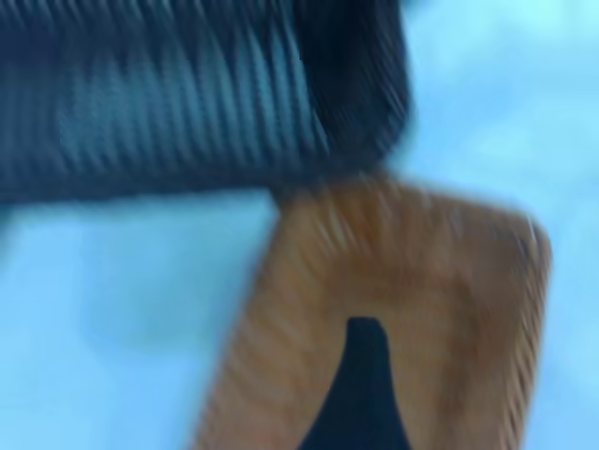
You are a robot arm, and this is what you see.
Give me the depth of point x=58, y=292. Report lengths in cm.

54.5

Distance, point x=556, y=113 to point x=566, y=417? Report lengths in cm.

26.8

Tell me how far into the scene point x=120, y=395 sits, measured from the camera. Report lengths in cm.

49.7

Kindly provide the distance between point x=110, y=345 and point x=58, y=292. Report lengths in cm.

7.9

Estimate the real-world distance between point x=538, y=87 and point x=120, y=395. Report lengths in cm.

47.3

